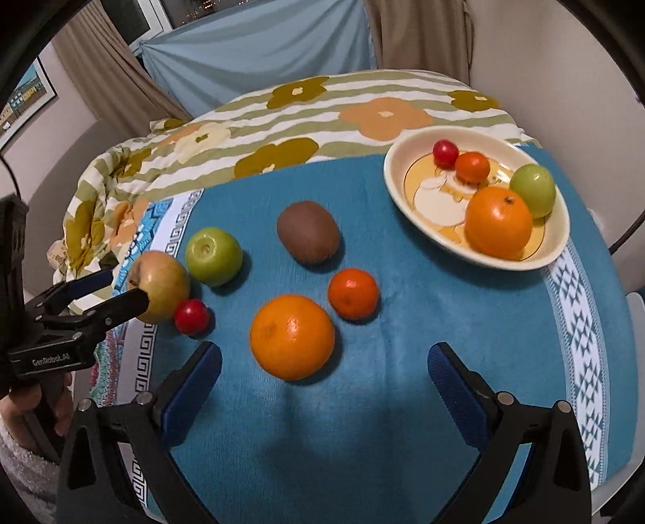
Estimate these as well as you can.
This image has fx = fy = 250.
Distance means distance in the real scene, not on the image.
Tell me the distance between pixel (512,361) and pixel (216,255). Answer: Estimated: 256 millimetres.
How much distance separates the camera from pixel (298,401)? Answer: Estimated at 166 millimetres.
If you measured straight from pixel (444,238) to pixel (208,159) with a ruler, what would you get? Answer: roughly 842 millimetres
